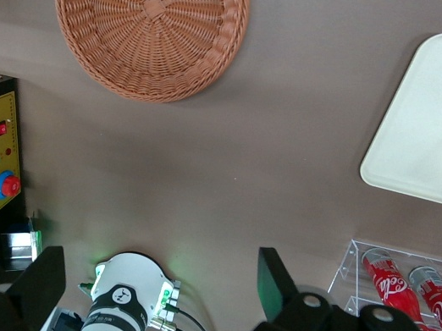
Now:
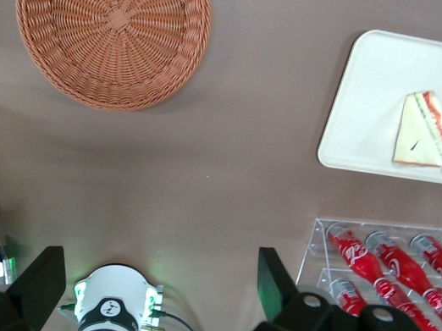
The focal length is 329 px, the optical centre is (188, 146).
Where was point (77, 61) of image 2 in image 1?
[111, 48]
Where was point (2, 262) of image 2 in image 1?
[30, 233]
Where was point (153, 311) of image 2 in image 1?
[167, 305]
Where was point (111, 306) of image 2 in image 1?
[122, 294]
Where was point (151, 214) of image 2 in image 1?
[174, 209]
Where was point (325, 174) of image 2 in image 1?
[367, 193]
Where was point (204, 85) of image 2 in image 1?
[238, 82]
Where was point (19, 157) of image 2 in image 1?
[53, 137]
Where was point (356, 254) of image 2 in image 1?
[391, 288]
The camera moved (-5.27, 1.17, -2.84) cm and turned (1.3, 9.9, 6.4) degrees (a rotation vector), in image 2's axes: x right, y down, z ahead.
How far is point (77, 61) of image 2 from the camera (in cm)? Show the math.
Same point in image 1: (111, 48)
Lens distortion: small
With the camera's turn undone = (111, 48) rotated by (-1.3, -9.9, -6.4) degrees = (38, 63)
Disparity in x = 38 - 77 = -39 px
Pixels from centre = 38 - 188 = -150 px
Depth = (focal length · move right - pixels from centre · move ahead) / disparity = (329 · (-5.27) - (-150) · (-2.84)) / (-39) = (-1733.83 - 426) / (-39) = -2159.83 / (-39) = 55.4 cm
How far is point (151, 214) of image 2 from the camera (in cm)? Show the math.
Same point in image 1: (174, 209)
Lens distortion: small
With the camera's turn undone = (174, 209) rotated by (-1.3, -9.9, -6.4) degrees = (124, 223)
Disparity in x = 124 - 151 = -27 px
Pixels from centre = 124 - 188 = -64 px
Depth = (focal length · move right - pixels from centre · move ahead) / disparity = (329 · (-5.27) - (-64) · (-2.84)) / (-27) = (-1733.83 - 181.76) / (-27) = -1915.59 / (-27) = 70.9 cm
